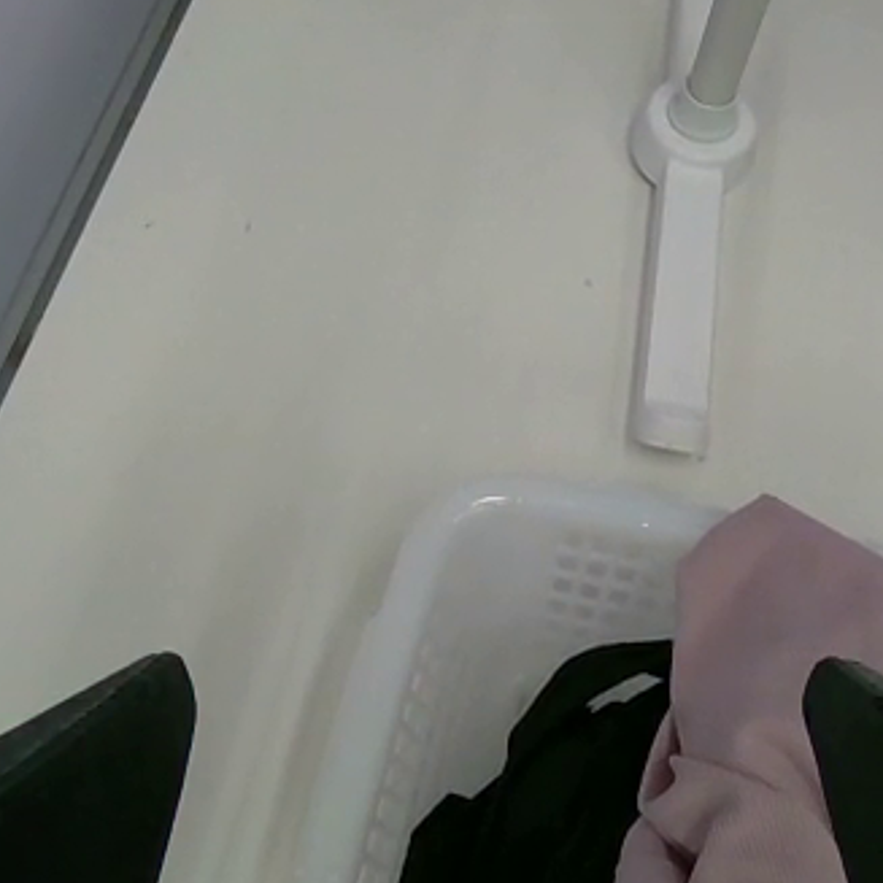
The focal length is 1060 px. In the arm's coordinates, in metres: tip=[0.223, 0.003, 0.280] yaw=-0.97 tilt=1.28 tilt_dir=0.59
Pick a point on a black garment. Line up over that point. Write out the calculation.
Black garment: pixel (509, 865)
Going straight down, the gripper lands at: (484, 861)
Gap right in the image ≈ 0.007 m
Gap up in the image ≈ -0.001 m
Image right, in the arm's axes = (cos(yaw), sin(yaw)) = (cos(-0.97), sin(-0.97)) = (0.565, -0.825)
Image up, in the arm's axes = (-sin(yaw), cos(yaw)) = (0.825, 0.565)
Move = gap right * image right + gap up * image up = 0.007 * (0.565, -0.825) + (-0.001) * (0.825, 0.565) = (0.003, -0.006) m
Target = tip + move = (0.223, 0.003) + (0.003, -0.006) = (0.226, -0.003) m
Distance to move = sqrt(0.003^2 + (-0.006)^2) = 0.007 m
Lined up to begin with (within 0.02 m)? 0.007 < 0.02, so yes
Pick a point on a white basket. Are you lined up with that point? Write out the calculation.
White basket: pixel (522, 573)
Going straight down, the gripper lands at: (484, 861)
Gap right in the image ≈ 0.011 m
Gap up in the image ≈ 0.101 m
Image right, in the arm's axes = (cos(yaw), sin(yaw)) = (cos(-0.97), sin(-0.97)) = (0.565, -0.825)
Image up, in the arm's axes = (-sin(yaw), cos(yaw)) = (0.825, 0.565)
Move = gap right * image right + gap up * image up = 0.011 * (0.565, -0.825) + 0.101 * (0.825, 0.565) = (0.090, 0.048) m
Target = tip + move = (0.223, 0.003) + (0.090, 0.048) = (0.313, 0.051) m
Distance to move = sqrt(0.090^2 + 0.048^2) = 0.102 m
Lined up (within 0.02 m)? 0.102 >= 0.02, so no
